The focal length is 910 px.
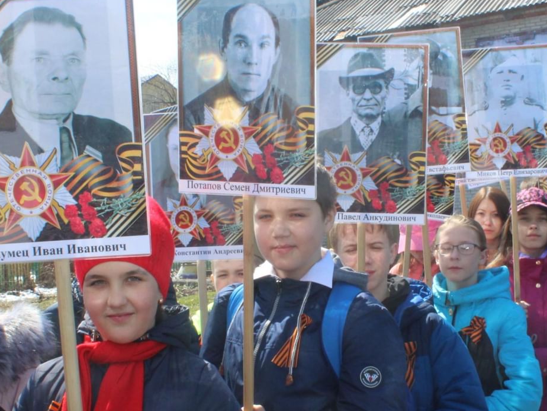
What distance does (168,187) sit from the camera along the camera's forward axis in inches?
201

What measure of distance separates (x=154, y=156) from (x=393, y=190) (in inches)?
68.7

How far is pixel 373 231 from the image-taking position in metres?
4.15

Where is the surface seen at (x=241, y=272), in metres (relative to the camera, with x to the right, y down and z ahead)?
(-0.19, 0.39, 5.22)

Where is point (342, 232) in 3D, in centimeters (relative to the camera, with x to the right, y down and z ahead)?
(35, 13, 455)

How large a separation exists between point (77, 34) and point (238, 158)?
848 millimetres

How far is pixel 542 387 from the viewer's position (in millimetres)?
4106

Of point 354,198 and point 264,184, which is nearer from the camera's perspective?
point 264,184

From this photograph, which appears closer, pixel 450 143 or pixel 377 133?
pixel 377 133

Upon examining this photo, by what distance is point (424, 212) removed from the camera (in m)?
4.04

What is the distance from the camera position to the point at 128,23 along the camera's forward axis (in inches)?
93.5

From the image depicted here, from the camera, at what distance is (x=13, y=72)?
7.77ft

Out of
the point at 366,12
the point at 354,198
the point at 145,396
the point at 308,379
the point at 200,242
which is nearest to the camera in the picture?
the point at 145,396

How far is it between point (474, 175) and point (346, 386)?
8.49 feet

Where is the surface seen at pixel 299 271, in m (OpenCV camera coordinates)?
(0.09, 0.22, 3.00)

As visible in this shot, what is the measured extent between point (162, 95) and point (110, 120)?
3321cm

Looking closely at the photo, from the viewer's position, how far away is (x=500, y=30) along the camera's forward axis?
28.9 metres

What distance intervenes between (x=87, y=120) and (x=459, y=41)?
9.77ft

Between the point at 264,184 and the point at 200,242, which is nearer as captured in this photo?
the point at 264,184

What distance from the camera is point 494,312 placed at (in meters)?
4.12

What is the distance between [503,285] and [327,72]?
127 centimetres

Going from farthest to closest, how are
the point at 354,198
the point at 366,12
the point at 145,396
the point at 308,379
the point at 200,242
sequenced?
the point at 366,12
the point at 200,242
the point at 354,198
the point at 308,379
the point at 145,396

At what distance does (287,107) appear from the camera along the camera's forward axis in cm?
314
